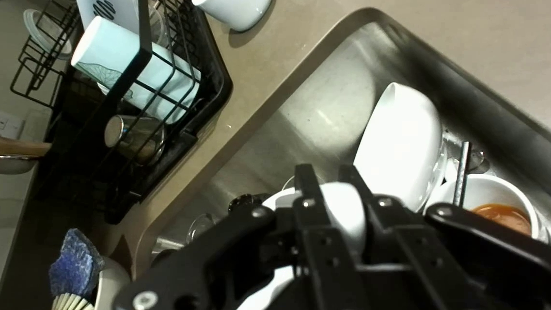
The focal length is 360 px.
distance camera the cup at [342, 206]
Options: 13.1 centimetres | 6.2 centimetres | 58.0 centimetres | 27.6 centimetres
13.1 centimetres
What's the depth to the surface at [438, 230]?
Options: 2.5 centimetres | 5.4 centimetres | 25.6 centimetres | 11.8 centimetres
11.8 centimetres
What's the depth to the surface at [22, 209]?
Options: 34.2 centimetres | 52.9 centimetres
52.9 centimetres
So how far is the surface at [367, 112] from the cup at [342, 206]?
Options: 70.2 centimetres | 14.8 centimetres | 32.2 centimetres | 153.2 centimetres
32.2 centimetres
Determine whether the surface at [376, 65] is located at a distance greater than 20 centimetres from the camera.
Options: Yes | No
Yes
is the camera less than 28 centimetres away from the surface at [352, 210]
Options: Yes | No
Yes
